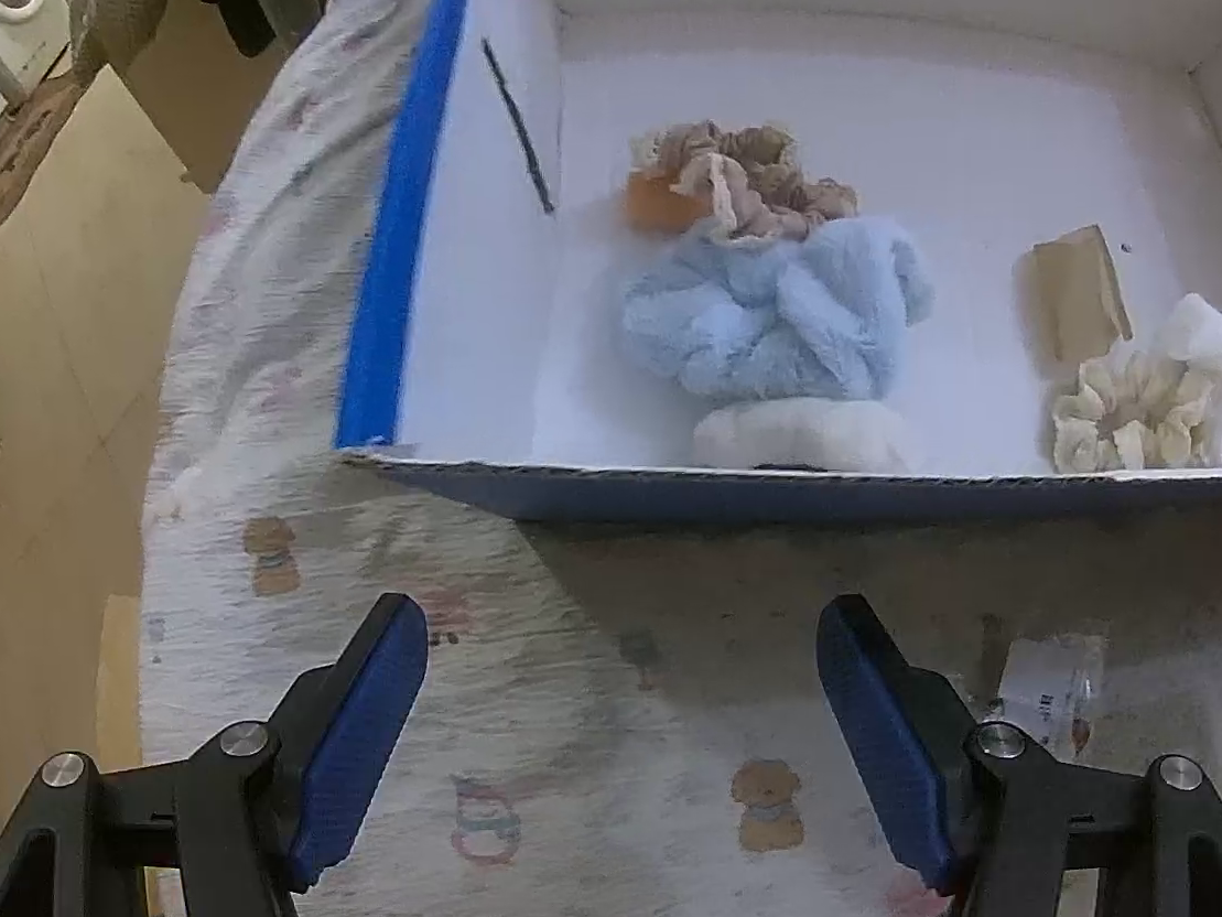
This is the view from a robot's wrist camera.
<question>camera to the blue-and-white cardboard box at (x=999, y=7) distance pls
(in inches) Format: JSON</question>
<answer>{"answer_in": 9.0}</answer>
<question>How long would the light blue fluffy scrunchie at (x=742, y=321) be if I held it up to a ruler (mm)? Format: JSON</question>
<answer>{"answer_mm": 91}</answer>
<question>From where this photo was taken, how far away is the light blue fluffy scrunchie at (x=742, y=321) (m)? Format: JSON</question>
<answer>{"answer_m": 0.190}</answer>
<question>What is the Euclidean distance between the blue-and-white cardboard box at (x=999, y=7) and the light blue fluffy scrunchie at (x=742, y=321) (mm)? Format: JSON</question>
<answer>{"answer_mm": 213}</answer>
